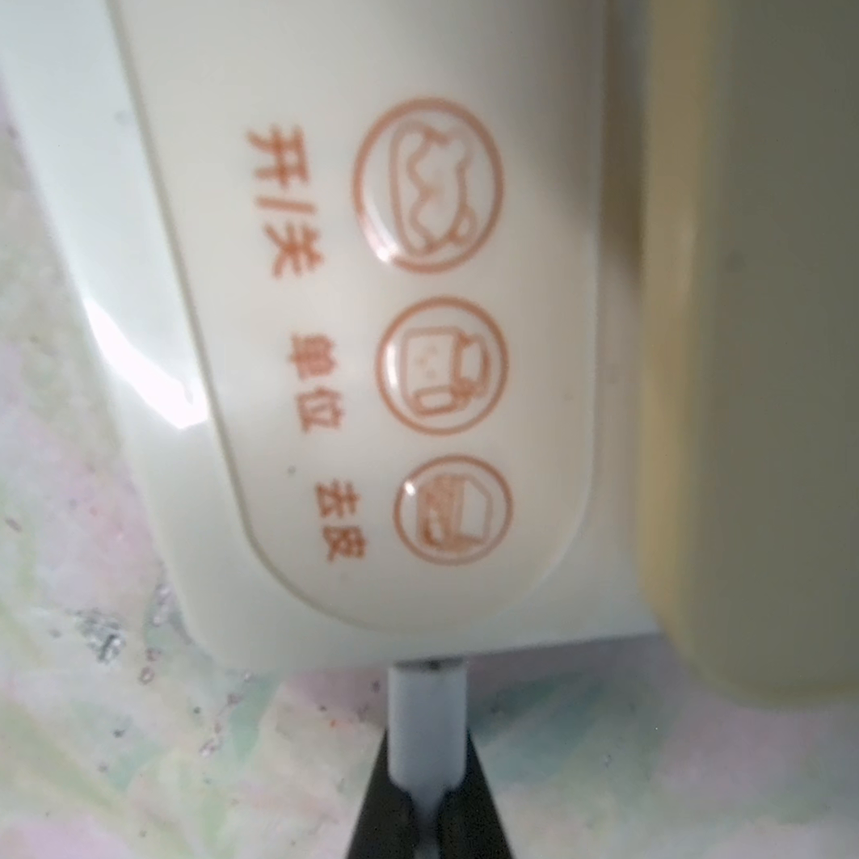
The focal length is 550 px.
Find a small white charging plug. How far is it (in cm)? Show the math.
Location: (426, 711)
Edge pixels: (391, 779), (463, 779)
Size in pixels = 463 - 391 = 72 px
Actual size ≈ 1.0 cm
Depth = focal length * actual size / size in pixels = 550 * 1.0 / 72 = 7.6 cm
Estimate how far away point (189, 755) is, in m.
0.10
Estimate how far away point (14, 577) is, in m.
0.08
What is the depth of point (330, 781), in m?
0.10
